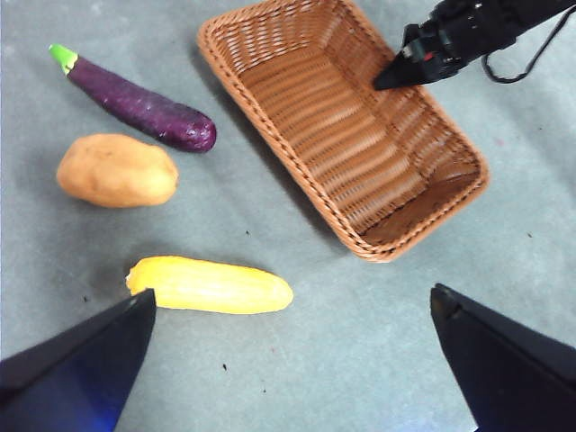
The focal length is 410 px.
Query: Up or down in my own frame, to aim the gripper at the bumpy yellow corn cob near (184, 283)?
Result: Shift down.
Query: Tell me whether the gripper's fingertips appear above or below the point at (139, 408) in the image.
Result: The gripper's fingertips appear above the point at (139, 408) in the image.
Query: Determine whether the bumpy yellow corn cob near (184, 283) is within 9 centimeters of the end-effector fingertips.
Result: no
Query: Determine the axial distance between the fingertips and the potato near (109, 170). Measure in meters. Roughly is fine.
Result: Around 0.20 meters forward.
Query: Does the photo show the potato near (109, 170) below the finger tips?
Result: No.
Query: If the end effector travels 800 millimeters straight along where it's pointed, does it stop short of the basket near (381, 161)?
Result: no
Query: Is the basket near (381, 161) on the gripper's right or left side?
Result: Right, I think.
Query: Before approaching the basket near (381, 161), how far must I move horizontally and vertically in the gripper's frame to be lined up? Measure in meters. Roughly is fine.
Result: Move 0.10 meters right and 0.03 meters down.
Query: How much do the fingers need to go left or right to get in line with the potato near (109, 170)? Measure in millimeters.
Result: 146 millimeters left, approximately.
